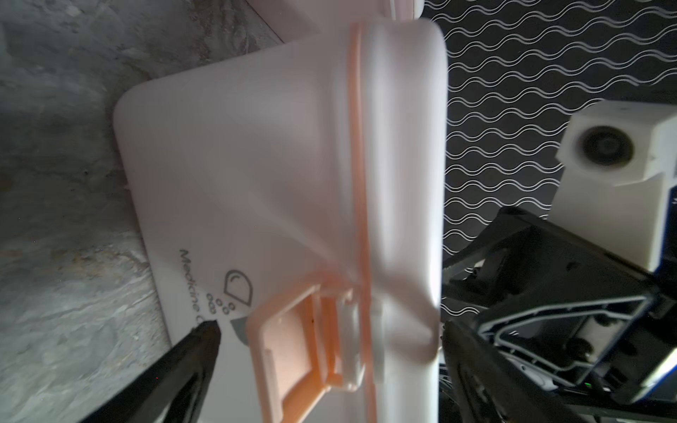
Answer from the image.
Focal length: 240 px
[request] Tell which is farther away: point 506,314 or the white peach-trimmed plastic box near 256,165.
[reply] Point 506,314
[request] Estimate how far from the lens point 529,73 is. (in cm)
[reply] 57.0 centimeters
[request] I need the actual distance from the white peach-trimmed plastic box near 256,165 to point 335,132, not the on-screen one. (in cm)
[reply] 3.3 centimeters
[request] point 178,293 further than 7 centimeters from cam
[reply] Yep
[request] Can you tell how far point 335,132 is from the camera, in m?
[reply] 0.075 meters
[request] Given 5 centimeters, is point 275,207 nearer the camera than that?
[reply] Nope
